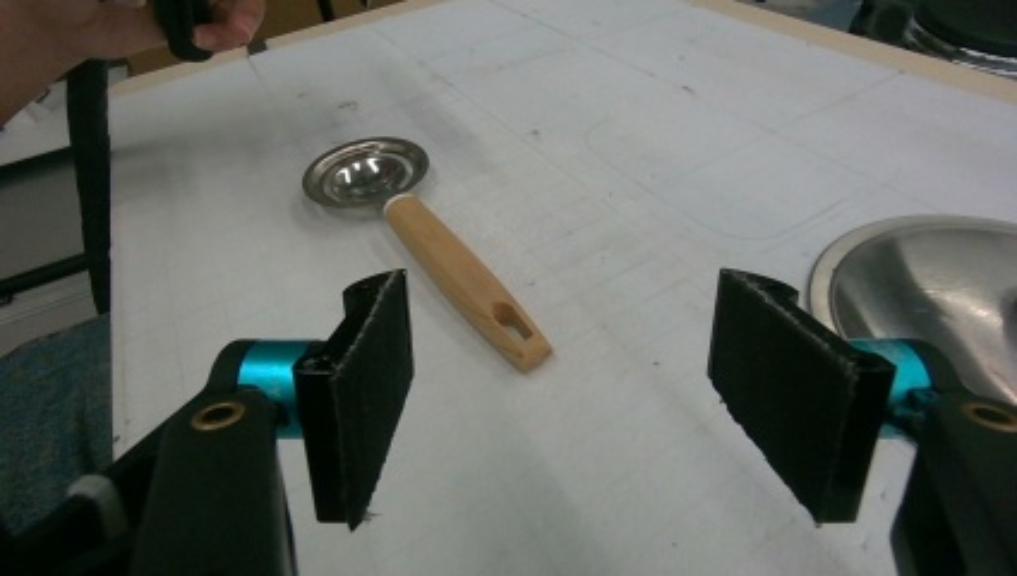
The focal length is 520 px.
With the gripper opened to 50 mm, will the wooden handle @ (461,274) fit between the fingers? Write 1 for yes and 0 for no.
1
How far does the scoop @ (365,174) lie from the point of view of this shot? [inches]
The depth is 12.6 in.
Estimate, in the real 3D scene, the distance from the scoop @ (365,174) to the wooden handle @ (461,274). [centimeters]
~12.9 cm
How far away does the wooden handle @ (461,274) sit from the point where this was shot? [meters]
Estimated at 0.231 m.
